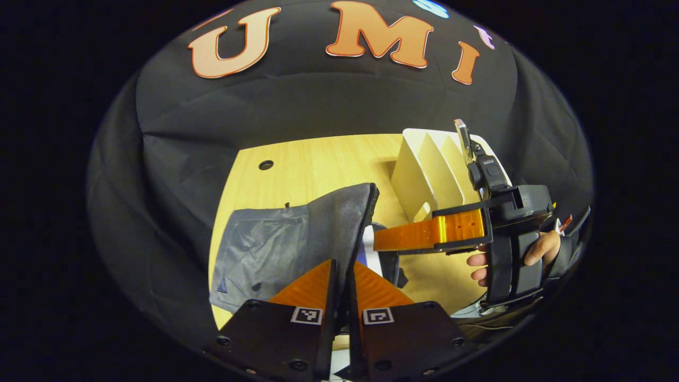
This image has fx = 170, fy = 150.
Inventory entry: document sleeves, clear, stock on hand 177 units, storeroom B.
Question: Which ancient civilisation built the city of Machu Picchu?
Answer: The Inca civilisation

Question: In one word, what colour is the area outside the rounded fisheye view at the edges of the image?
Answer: Black

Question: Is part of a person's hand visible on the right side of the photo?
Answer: Yes, a hand is visible.

Question: quick q: the spot located at (276,241) under 0.1 m from the cam?
Answer: no

Question: what is distance of the spot at (275,303) to the camera
Answer in a sentence.
Answer: The spot at (275,303) has a depth from the camera of 0.066 m.

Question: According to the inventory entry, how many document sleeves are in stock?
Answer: There are 177 units of document sleeves in stock.

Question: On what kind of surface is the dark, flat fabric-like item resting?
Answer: It is resting on a light-coloured wooden table.

Question: Give me the direct distance from the spot located at (276,241) to the spot at (275,303). Answer in a sentence.
Answer: distance from the spot located at (276,241) to the spot at (275,303) is roughly 0.294 m

